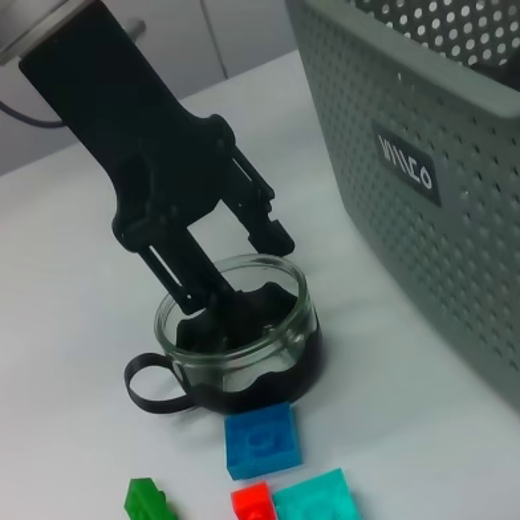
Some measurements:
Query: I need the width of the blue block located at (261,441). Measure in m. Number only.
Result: 0.033
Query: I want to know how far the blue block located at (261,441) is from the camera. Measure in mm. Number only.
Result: 360
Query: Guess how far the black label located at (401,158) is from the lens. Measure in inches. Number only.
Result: 12.9
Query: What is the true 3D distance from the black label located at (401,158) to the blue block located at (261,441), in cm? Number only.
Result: 13.8
